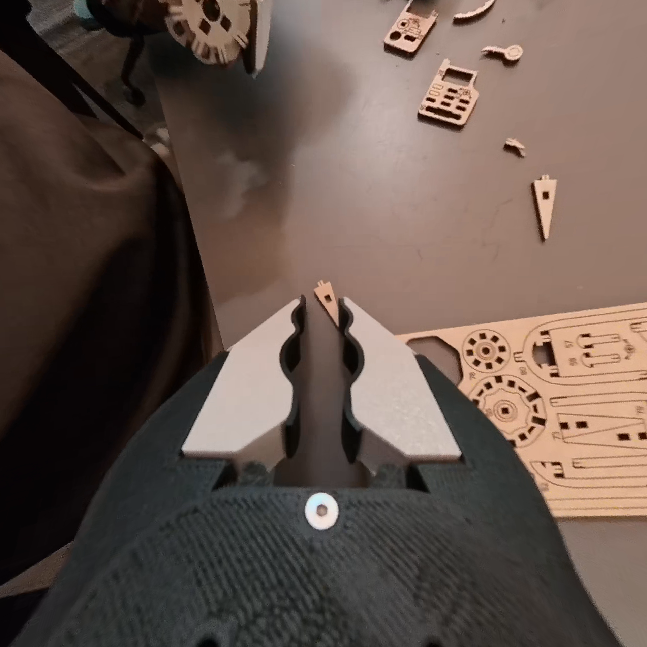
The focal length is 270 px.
Between the spot at pixel (397, 373) and the spot at pixel (627, 290), which is nearer the lens?
Answer: The closer one is the spot at pixel (397, 373).
From the camera, how far is the spot at pixel (209, 260)?
Answer: 17.5 centimeters or so.
Work out how far the spot at pixel (382, 201) is from the camera's viewpoint.
Answer: The camera is 16.1 centimeters from the spot at pixel (382, 201).
